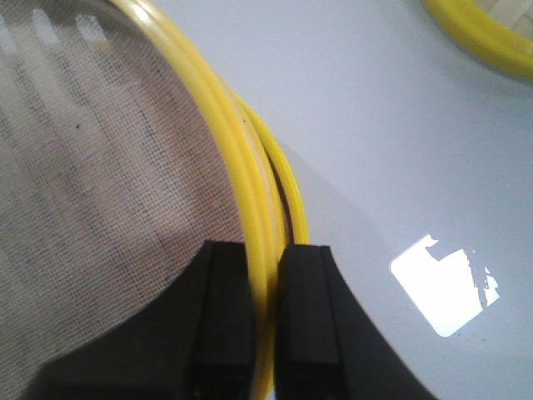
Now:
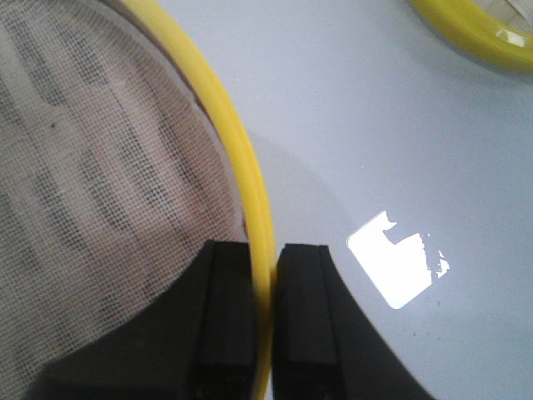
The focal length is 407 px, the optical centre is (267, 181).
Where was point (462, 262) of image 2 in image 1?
[511, 278]
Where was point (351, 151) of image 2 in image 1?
[388, 171]
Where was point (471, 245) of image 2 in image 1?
[519, 260]
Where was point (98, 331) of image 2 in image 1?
hidden
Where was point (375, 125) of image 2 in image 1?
[410, 145]
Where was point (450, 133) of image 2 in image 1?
[487, 149]
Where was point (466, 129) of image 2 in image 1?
[504, 145]
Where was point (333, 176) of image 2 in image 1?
[372, 195]
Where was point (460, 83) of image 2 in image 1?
[494, 101]
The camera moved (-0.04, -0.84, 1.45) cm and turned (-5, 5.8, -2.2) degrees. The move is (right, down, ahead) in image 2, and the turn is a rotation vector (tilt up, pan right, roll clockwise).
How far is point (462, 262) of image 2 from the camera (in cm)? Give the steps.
Same point in image 1: (511, 278)
Lens distortion: small
Without the rotation = (511, 278) rotated by (5, -5.8, 2.2) degrees = (452, 245)
Shift in y = 245 - 262 = -17 px
Pixels from centre = 245 - 181 = 64 px
Depth = (focal length * move down - pixels from centre * move ahead) / shift = (407 * (-0.84) - 64 * 1.45) / (-17) = (-341.88 - 92.8) / (-17) = -434.68 / (-17) = 25.6 cm
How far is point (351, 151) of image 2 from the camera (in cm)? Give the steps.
Same point in image 1: (388, 171)
Lens distortion: small
Without the rotation = (388, 171) rotated by (5, -5.8, 2.2) degrees = (346, 140)
Shift in y = 140 - 151 = -11 px
Pixels from centre = 140 - 181 = -41 px
Depth = (focal length * move down - pixels from centre * move ahead) / shift = (407 * (-0.84) - (-41) * 1.45) / (-11) = (-341.88 - (-59.45)) / (-11) = -282.43 / (-11) = 25.7 cm
